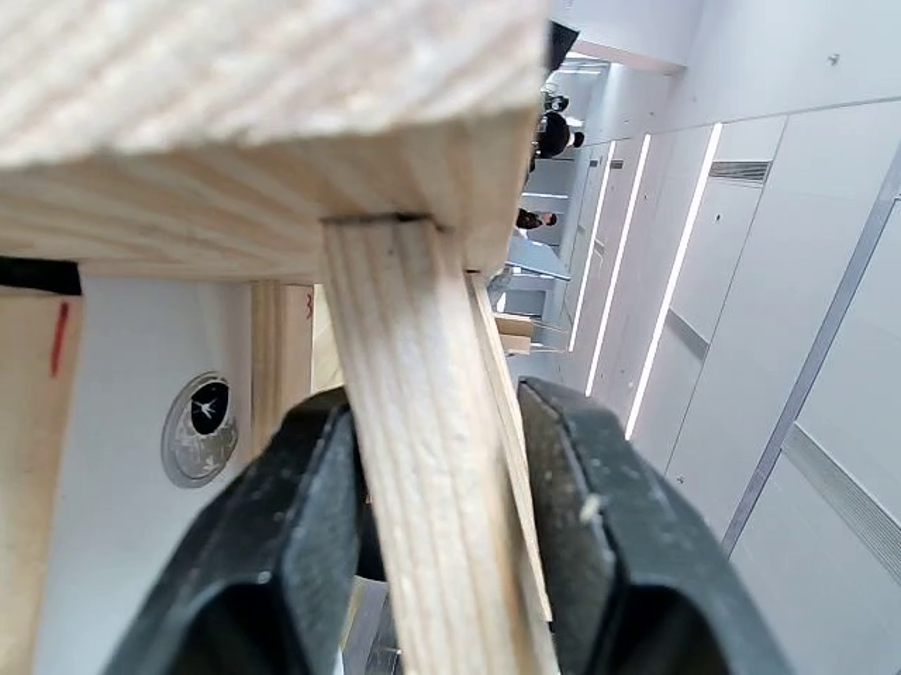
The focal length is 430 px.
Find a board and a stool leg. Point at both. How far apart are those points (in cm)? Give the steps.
Board: pixel (252, 114), depth ≈ 4.7 cm
Stool leg: pixel (423, 466), depth ≈ 7.3 cm
Gap across the image ≈ 4.8 cm
Depth gap = 7.3 − 4.7 = 2.6 cm
Straight-line distance = √(gap across the image² + depth gap²) = √(4.8² + 2.6²) = 5.5 cm
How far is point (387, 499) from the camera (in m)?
0.07
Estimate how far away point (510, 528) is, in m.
0.07
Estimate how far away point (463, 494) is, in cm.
7.2
